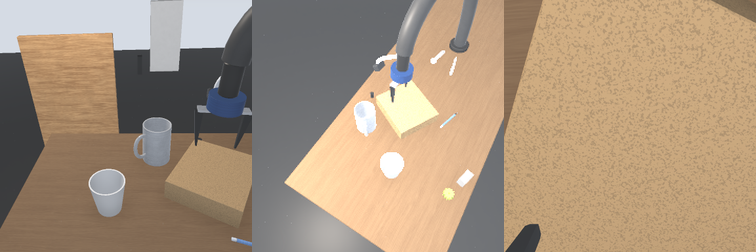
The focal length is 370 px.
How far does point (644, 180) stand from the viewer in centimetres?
15.5

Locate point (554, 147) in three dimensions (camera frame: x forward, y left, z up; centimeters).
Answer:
(15.3, 3.1, -0.9)

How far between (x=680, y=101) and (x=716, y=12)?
0.03 meters

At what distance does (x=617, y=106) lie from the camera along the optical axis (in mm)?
140

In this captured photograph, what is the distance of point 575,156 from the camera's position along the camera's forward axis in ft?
0.51

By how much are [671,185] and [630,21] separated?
7.0 cm

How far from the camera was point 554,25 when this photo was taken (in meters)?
0.13

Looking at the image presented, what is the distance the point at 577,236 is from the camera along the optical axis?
0.18 m

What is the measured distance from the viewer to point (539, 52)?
13.3 centimetres

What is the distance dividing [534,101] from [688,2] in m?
0.07

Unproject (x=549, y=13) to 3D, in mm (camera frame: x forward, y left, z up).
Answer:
(126, 27, 38)

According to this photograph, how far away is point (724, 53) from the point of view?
4.86 inches

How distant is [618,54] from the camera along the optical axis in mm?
129

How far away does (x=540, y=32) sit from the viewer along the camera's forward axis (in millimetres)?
130

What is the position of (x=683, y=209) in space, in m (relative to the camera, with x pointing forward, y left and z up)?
(0.160, -0.024, -0.037)
